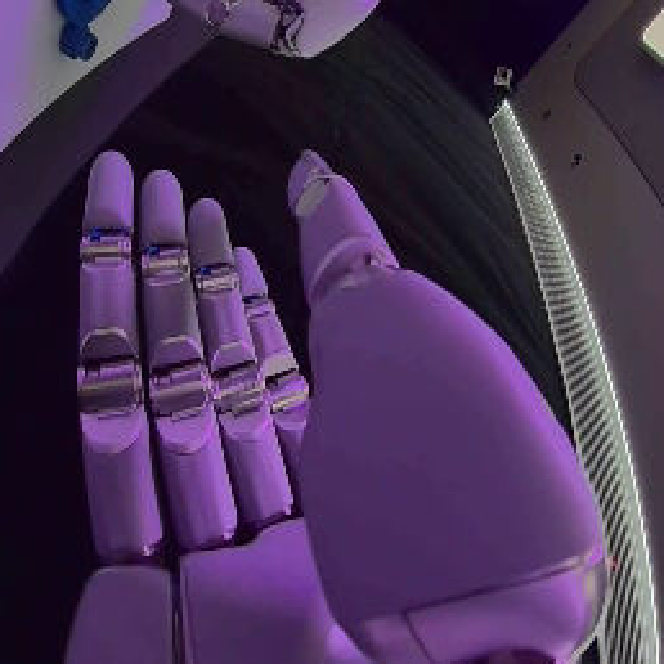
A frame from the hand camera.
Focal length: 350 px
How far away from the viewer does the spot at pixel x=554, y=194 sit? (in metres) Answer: 1.96
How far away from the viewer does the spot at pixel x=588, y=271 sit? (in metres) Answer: 1.63
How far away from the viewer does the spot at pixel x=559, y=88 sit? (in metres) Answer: 2.03
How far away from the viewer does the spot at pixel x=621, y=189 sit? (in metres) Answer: 1.49
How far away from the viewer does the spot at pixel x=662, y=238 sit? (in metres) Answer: 1.23
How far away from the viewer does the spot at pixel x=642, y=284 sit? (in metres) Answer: 1.31
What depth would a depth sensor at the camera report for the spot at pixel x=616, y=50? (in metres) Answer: 1.58
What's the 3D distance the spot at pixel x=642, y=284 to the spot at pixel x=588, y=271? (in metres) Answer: 0.35
